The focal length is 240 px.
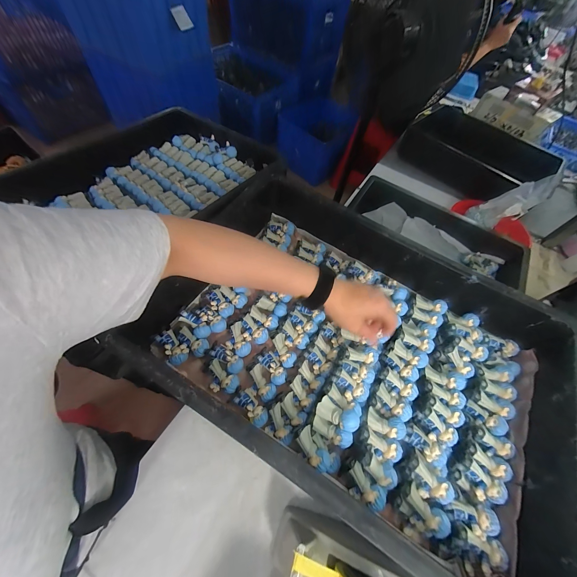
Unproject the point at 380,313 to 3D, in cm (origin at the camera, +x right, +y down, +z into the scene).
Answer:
(12.0, 3.3, 31.8)

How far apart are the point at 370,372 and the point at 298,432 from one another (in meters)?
0.140

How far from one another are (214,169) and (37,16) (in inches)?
89.02

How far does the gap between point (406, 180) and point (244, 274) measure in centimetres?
85.1

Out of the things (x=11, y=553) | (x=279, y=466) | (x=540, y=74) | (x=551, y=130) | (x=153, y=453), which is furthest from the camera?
(x=551, y=130)

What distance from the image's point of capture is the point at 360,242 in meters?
0.470

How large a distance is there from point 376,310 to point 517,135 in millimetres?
1213

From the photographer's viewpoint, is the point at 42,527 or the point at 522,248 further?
the point at 522,248

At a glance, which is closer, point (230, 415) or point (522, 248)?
point (230, 415)

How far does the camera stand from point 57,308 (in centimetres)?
17.6

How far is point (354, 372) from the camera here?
1.227ft

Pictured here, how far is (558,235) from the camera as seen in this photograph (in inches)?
28.78

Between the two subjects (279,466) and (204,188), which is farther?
(204,188)

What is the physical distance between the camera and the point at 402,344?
40.5cm

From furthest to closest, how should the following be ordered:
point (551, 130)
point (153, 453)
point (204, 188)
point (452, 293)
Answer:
point (551, 130) > point (204, 188) > point (452, 293) > point (153, 453)

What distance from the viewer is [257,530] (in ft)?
1.253

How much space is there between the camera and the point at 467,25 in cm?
115.3

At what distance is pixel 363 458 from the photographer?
313 millimetres

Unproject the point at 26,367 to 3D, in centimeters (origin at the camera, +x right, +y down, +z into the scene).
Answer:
(-18.0, 5.5, 16.8)

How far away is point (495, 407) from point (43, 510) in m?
0.530

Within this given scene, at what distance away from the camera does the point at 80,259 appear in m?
0.182

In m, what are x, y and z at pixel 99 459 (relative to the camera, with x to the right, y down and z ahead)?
(-0.287, 0.259, 0.370)

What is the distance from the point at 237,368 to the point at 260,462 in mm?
189
